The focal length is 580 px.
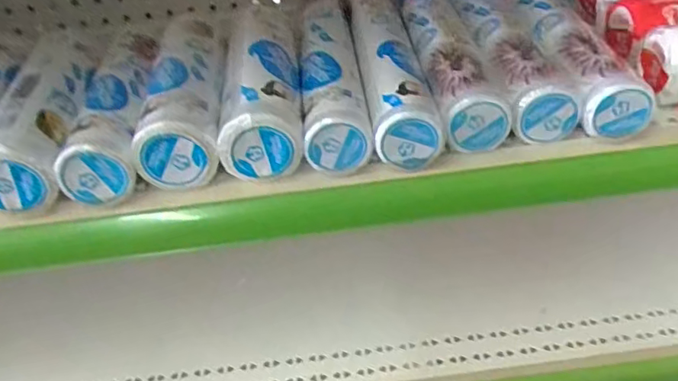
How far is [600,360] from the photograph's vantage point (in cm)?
60.3

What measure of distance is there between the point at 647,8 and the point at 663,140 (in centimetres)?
11.0

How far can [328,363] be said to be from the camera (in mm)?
628

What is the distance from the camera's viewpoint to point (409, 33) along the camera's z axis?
52.0 centimetres

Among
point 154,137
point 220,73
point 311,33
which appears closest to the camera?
point 154,137

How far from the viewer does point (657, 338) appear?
61.4 cm

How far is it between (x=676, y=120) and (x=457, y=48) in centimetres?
17.3

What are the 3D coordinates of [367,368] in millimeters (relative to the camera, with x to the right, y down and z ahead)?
(30, 189, 618)

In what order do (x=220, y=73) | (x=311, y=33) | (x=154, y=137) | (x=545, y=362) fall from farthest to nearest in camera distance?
(x=545, y=362)
(x=311, y=33)
(x=220, y=73)
(x=154, y=137)

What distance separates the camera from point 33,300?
730 mm

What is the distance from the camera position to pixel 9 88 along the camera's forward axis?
0.452 metres

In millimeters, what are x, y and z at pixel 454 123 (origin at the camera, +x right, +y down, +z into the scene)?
(79, -46, 397)

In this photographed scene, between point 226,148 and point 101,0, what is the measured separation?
0.377 meters

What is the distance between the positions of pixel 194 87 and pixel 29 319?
1.650ft

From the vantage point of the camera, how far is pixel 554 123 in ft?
1.335

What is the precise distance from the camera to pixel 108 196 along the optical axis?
1.302 ft

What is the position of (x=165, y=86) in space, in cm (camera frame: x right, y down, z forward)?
(-12.5, -7.5, 42.1)

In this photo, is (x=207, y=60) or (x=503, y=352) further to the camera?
(x=503, y=352)

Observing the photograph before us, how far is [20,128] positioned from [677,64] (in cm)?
45.3

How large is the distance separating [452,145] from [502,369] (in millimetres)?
310

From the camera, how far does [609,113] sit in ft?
1.310

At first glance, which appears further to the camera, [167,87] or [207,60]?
[207,60]

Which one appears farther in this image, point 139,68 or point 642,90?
point 139,68
